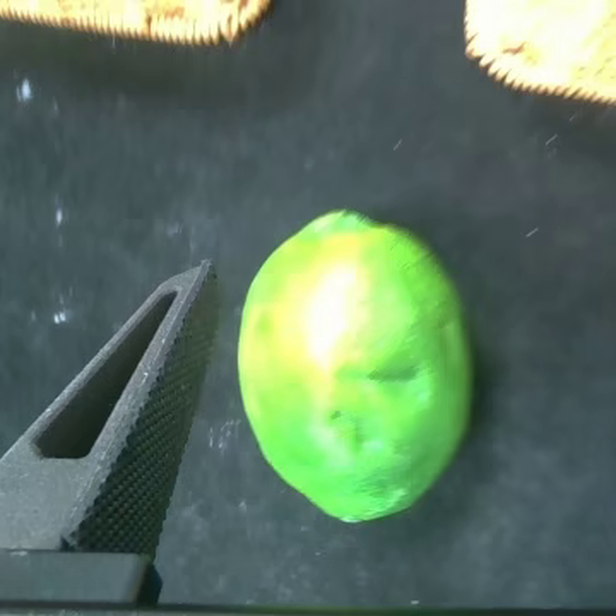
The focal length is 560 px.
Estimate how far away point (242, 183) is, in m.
0.201
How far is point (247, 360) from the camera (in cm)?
14.8
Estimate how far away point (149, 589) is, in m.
0.065
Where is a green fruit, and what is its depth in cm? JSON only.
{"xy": [355, 356], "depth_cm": 13.1}
